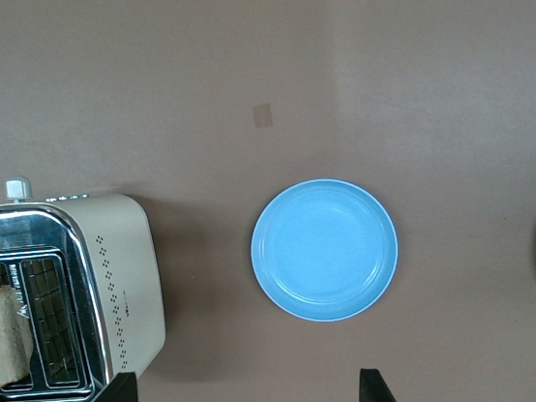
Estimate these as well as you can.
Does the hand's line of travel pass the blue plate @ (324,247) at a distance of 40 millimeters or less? no
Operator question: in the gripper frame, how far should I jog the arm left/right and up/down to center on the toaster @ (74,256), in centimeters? 18.7 centimeters left / 2.5 centimeters up
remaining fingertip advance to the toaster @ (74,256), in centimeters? ~20.6 centimeters
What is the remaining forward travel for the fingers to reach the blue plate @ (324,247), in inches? ~14.3 inches
